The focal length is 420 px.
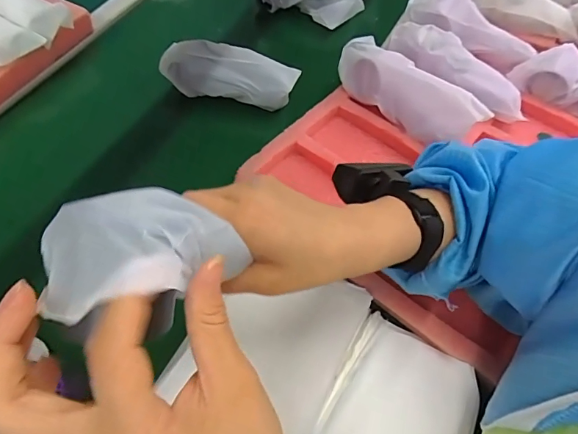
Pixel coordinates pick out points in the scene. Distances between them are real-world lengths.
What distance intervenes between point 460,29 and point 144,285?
1.825 feet

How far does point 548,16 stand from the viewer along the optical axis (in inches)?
23.99

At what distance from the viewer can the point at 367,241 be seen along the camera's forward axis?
0.948 ft

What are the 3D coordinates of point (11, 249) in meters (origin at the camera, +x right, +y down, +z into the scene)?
(-0.324, 0.038, 0.485)

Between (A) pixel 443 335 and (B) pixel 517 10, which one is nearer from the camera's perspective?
(A) pixel 443 335

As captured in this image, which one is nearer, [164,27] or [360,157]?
[360,157]

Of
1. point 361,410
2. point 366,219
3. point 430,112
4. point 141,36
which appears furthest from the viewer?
point 141,36

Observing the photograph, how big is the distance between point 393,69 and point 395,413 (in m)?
0.36

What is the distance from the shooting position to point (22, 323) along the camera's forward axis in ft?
0.54

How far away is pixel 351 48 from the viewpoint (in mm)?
528

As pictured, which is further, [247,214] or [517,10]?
[517,10]

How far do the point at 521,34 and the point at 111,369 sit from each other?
0.69 metres

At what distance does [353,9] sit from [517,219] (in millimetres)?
491

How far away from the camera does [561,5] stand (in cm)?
61.6

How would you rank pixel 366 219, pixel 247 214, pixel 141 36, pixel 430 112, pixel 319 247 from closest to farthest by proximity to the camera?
pixel 247 214 < pixel 319 247 < pixel 366 219 < pixel 430 112 < pixel 141 36

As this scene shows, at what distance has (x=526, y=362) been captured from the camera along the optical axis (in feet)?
0.96

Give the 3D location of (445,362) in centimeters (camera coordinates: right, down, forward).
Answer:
(14.1, 13.2, 38.6)

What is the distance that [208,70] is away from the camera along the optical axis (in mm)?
536

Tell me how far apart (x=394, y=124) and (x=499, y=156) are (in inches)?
7.17

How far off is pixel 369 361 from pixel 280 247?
0.19m

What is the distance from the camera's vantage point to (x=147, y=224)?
175 millimetres

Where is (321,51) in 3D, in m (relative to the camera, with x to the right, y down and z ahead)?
(0.051, -0.262, 0.665)

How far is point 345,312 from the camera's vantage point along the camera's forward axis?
0.38 metres
